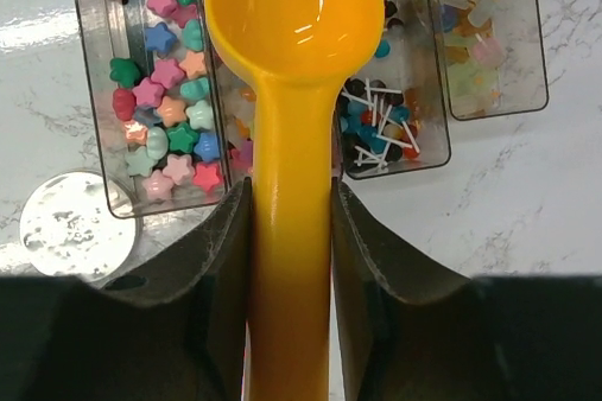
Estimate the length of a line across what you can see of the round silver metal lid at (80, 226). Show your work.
Real span: about 7.2 cm
Edges: (33, 265), (107, 204)
Span in pixels = sqrt((107 - 33)^2 + (265 - 204)^2) = 96 px
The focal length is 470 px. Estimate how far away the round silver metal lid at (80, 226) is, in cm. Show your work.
Depth = focal length * real span / span in pixels = 470 * 7.2 / 96 = 35.2 cm
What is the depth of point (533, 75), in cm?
39.9
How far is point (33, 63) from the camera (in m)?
0.350
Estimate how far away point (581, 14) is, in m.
0.407
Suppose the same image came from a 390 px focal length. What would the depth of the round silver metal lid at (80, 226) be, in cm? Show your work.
Depth = focal length * real span / span in pixels = 390 * 7.2 / 96 = 29.2 cm
